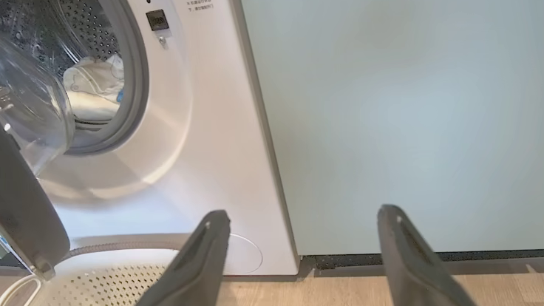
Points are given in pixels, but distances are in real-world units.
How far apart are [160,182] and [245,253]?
7.56 inches

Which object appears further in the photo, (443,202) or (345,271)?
(345,271)

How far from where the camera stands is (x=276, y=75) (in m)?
0.446

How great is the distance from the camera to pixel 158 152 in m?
0.565

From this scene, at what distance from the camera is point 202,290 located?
0.277 ft

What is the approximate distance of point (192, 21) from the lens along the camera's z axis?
0.429m

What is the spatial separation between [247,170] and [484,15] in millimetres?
354

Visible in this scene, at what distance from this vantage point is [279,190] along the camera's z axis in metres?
0.553

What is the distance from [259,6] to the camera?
1.326ft

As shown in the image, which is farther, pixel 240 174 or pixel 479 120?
pixel 240 174

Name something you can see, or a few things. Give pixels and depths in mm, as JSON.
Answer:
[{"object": "clothes", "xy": [92, 80], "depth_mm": 650}]

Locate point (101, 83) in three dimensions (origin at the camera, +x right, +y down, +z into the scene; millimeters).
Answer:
(-294, -119, 656)

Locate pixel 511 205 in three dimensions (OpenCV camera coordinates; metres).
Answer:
(0.345, 0.075, 0.487)

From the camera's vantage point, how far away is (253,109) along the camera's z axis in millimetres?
476

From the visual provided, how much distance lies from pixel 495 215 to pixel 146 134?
532 millimetres

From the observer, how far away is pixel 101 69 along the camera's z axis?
0.672 metres

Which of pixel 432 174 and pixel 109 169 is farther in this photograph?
pixel 109 169

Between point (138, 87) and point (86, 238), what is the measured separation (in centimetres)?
35.6
